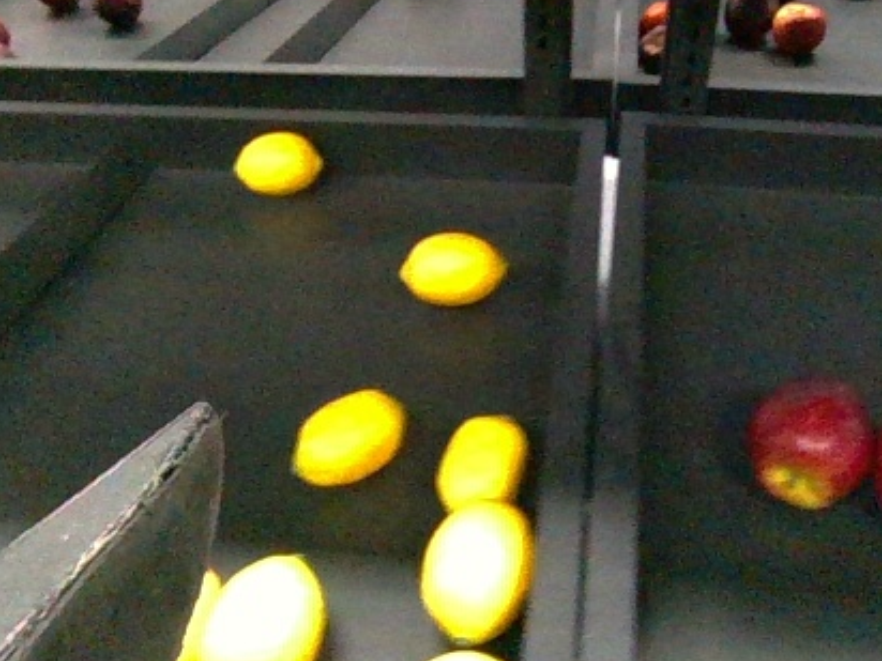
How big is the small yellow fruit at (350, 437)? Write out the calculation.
Actual span: about 7.2 cm
Endpoints: (298, 437), (401, 437)
Apparent span = 401 - 298 = 103 px
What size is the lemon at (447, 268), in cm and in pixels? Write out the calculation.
Actual span: about 9.5 cm
Endpoints: (401, 268), (506, 268)
Apparent span = 506 - 401 = 105 px
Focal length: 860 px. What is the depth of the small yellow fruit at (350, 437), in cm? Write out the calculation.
Distance = focal length * actual span / apparent span = 860 * 7.2 / 103 = 60.1 cm
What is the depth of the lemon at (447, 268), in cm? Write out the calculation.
Distance = focal length * actual span / apparent span = 860 * 9.5 / 105 = 77.8 cm
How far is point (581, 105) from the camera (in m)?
0.95
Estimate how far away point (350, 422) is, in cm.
60.4
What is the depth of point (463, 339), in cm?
74.3
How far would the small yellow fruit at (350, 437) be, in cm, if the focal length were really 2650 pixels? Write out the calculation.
Distance = focal length * actual span / apparent span = 2650 * 7.2 / 103 = 185.2 cm
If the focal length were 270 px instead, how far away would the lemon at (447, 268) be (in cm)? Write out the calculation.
Distance = focal length * actual span / apparent span = 270 * 9.5 / 105 = 24.4 cm
